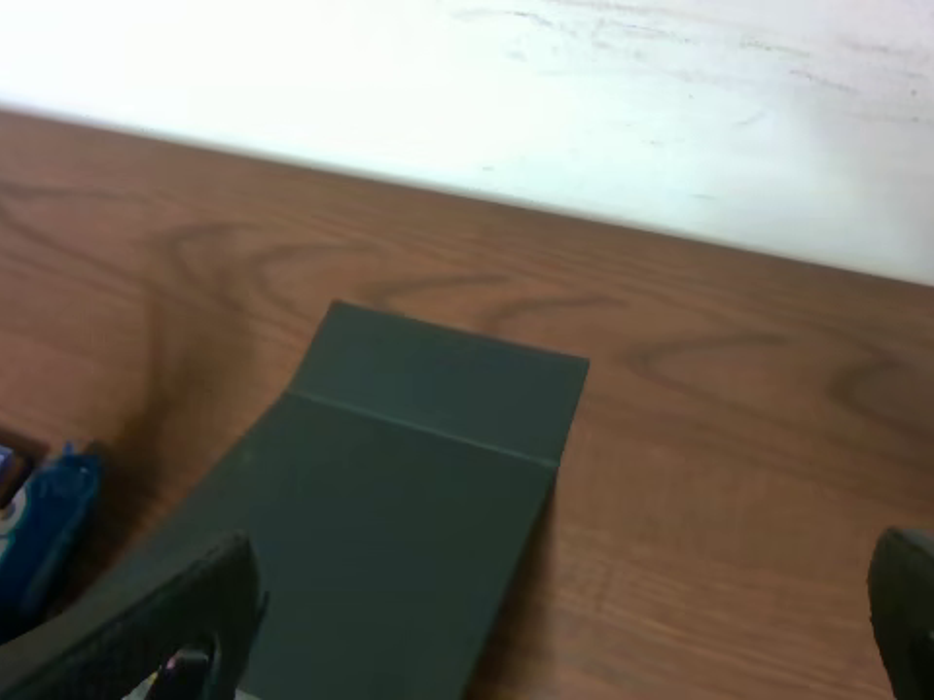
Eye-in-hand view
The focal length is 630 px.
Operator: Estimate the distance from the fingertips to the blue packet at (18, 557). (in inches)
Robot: 16.8 inches
